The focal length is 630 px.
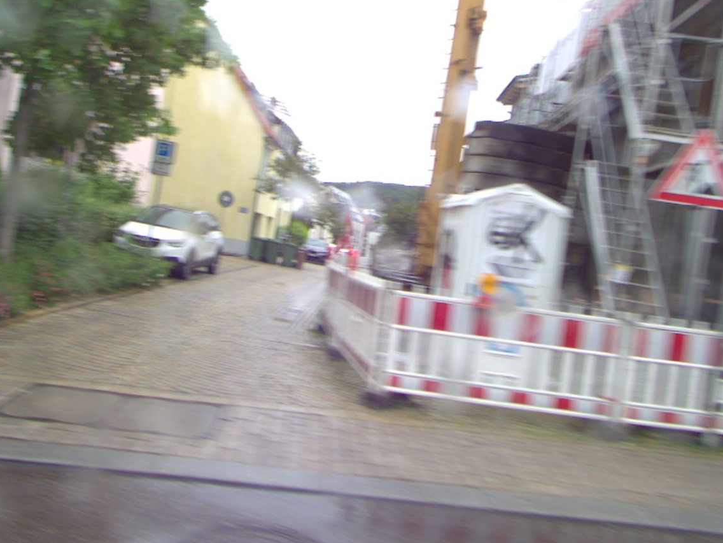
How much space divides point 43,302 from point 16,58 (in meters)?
3.03

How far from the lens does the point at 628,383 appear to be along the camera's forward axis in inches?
352

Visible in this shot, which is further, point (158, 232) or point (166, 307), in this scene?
point (158, 232)

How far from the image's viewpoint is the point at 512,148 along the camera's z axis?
10.2 meters

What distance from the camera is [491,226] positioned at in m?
6.21

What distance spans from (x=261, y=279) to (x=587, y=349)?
44.9 feet

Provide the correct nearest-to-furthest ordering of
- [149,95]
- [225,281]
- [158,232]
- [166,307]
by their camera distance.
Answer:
[149,95] < [166,307] < [158,232] < [225,281]

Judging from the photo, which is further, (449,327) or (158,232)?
(158,232)

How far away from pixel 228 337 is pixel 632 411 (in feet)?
16.4

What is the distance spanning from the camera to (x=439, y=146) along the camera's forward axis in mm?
13281

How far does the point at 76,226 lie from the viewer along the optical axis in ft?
40.6

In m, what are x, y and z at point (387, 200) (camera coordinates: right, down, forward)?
(1.70, -4.65, 42.51)

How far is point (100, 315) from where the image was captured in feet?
28.0

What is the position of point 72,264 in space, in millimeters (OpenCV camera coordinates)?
(-4530, -109, 9662)

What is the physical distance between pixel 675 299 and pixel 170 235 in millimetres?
10038

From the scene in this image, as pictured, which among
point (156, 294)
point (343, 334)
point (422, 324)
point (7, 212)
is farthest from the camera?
point (156, 294)

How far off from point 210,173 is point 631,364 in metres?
24.3

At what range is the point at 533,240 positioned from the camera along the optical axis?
6.72 meters

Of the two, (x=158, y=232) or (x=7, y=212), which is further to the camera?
(x=158, y=232)

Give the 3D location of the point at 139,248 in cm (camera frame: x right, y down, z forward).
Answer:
(-485, -48, 1347)

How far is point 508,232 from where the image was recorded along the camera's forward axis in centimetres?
666

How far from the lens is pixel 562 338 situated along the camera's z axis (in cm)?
581

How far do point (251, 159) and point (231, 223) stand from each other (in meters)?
3.15
